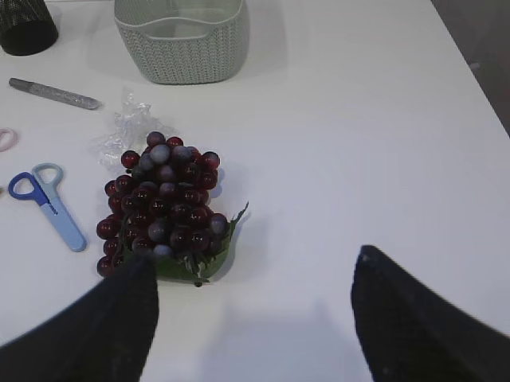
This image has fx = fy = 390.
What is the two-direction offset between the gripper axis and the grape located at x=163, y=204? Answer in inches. left 2.9 inches / down 3.5 inches
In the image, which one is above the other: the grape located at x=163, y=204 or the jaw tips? the grape located at x=163, y=204
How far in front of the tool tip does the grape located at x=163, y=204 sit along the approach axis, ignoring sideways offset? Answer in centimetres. 19.9 centimetres
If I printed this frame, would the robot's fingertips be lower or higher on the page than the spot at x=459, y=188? lower
